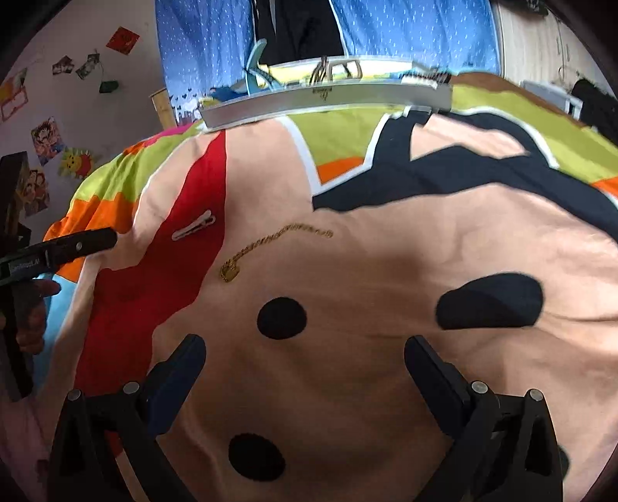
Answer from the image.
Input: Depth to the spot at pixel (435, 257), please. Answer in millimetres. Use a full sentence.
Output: The distance between the lens and the spot at pixel (435, 257) is 163 mm.
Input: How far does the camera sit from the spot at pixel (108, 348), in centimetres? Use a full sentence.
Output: The distance from the camera to the spot at pixel (108, 348) is 11.9 cm.
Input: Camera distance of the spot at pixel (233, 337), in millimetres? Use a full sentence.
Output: Seen from the camera, the spot at pixel (233, 337) lies at a depth of 123 mm.
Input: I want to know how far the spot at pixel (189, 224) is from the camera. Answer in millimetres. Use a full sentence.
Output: From where the picture was taken, the spot at pixel (189, 224) is about 257 mm away.
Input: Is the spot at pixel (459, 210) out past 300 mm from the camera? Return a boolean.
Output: False
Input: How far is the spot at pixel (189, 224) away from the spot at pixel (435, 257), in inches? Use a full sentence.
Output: The Euclidean distance from the spot at pixel (189, 224) to the spot at pixel (435, 257) measures 10.2 in.
